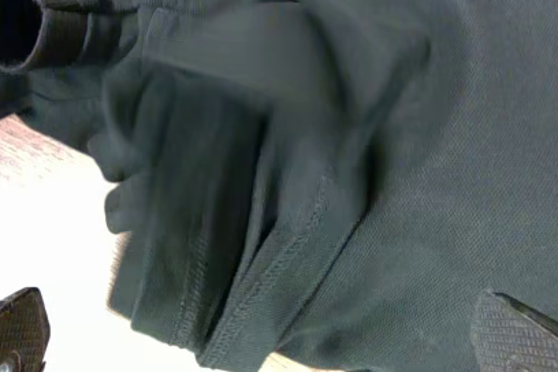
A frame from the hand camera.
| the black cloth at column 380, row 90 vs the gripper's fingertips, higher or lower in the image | higher |
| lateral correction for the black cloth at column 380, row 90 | right |
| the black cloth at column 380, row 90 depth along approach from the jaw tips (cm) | 8 |
